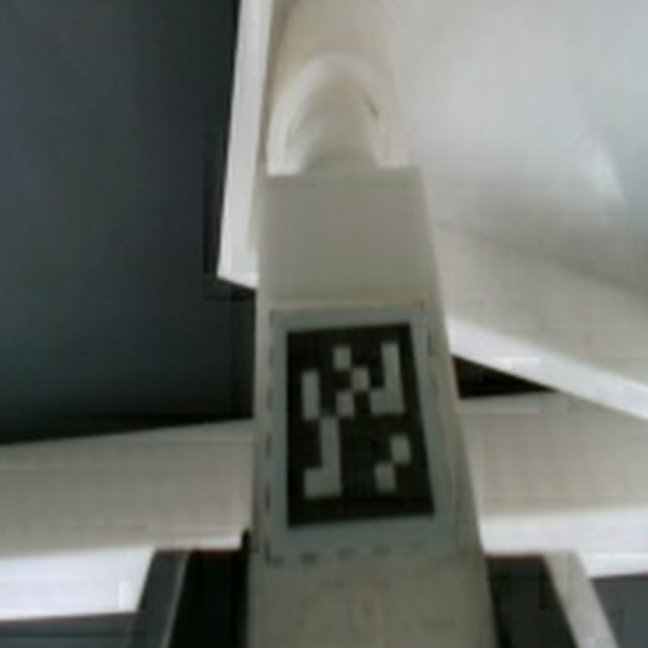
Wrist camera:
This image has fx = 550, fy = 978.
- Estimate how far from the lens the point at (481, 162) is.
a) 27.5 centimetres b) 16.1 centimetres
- b) 16.1 centimetres
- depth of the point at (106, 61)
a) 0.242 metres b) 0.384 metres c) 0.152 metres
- c) 0.152 metres
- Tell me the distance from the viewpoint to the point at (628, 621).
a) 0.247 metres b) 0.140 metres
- a) 0.247 metres
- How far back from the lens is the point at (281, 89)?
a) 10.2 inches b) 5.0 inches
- b) 5.0 inches
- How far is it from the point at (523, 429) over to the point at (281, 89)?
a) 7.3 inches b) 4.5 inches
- b) 4.5 inches
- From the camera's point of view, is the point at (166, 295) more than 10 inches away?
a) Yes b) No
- b) No
